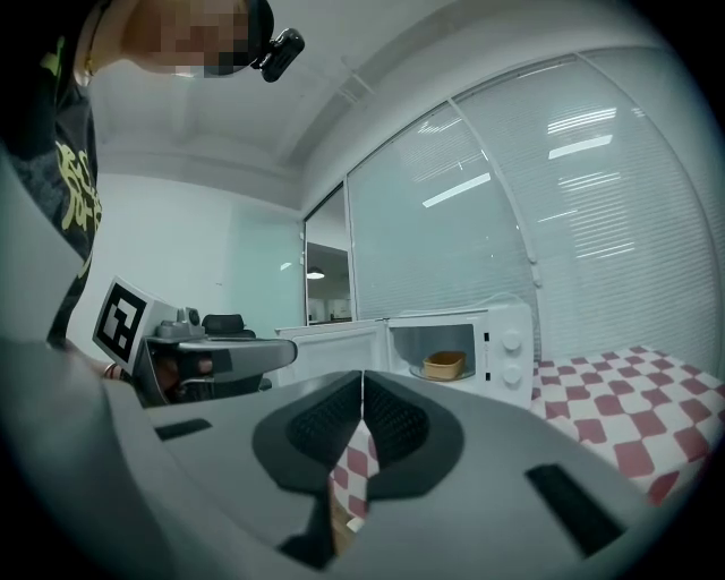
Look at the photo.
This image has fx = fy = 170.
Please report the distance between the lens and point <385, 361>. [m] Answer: About 0.553 meters
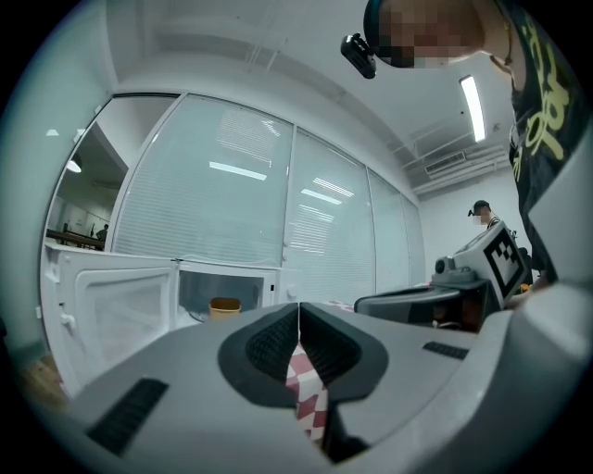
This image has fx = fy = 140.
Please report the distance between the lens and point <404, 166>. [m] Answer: About 2.538 meters
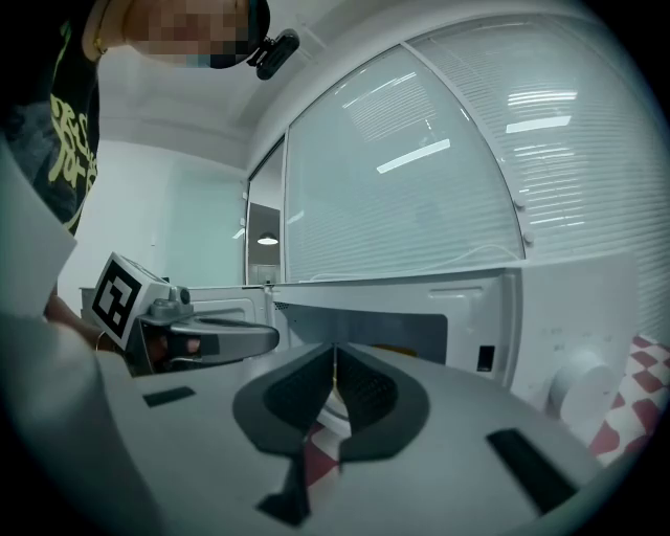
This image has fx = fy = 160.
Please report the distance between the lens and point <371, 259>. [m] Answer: About 0.574 meters
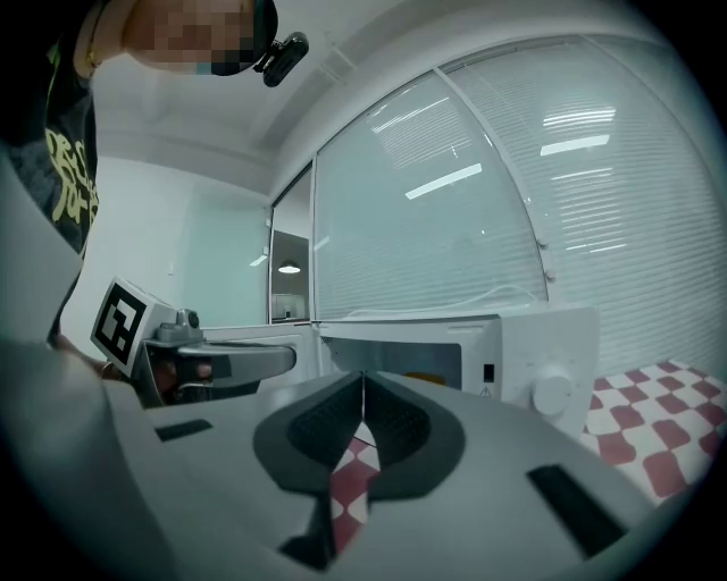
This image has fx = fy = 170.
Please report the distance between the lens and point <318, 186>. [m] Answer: About 1.102 meters
